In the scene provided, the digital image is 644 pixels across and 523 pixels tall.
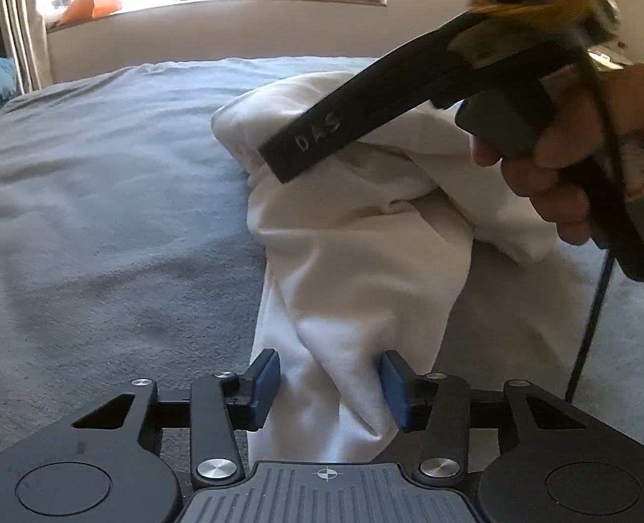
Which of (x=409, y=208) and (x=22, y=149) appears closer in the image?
(x=409, y=208)

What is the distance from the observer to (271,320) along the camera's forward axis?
184 mm

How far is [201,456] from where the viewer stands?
0.220ft

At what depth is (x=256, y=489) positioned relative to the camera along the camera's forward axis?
0.191ft

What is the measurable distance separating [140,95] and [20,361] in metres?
0.521

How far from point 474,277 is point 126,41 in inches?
61.95

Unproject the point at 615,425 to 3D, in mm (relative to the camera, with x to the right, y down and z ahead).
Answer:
(174, 96, 157)

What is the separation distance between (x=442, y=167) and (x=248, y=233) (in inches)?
5.51

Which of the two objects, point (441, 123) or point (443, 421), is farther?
point (441, 123)

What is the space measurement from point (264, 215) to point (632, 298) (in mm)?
303

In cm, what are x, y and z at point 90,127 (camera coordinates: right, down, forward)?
(-32.5, -19.1, 43.4)

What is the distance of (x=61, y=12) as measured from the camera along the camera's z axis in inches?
42.73

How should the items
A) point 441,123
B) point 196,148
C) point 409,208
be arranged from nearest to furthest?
1. point 441,123
2. point 409,208
3. point 196,148

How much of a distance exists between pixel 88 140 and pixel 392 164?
392mm

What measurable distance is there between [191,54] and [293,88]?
4.512 feet

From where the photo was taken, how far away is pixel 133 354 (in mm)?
183

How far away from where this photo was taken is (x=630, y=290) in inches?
9.69

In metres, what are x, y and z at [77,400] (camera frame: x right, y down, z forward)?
(-0.127, 0.071, 0.156)

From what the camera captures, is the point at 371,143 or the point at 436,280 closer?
the point at 436,280

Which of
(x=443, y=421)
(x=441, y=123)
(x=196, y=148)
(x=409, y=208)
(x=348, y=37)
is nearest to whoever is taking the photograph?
(x=443, y=421)

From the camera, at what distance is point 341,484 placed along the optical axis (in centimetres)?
6.0

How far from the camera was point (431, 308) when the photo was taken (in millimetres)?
168

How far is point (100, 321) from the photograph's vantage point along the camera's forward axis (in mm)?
196
